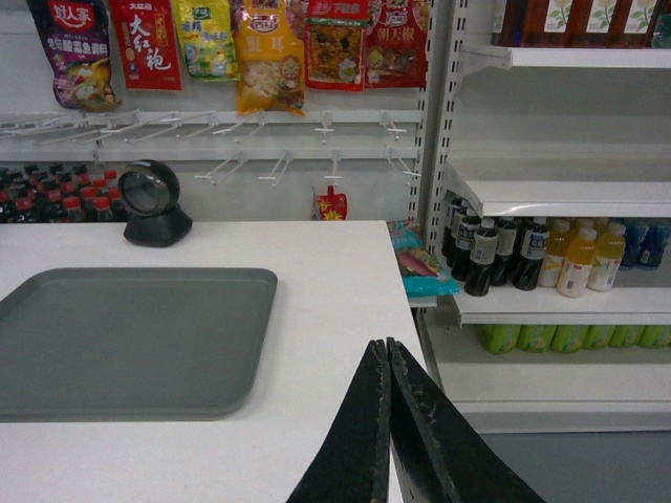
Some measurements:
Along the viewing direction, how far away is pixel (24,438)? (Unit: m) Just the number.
0.384

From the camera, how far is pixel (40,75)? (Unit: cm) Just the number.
103.9

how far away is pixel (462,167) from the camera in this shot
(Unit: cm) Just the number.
110.7

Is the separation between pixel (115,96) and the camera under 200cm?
yes

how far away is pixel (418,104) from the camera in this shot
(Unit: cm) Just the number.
111.1

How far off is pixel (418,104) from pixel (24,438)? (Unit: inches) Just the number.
41.4

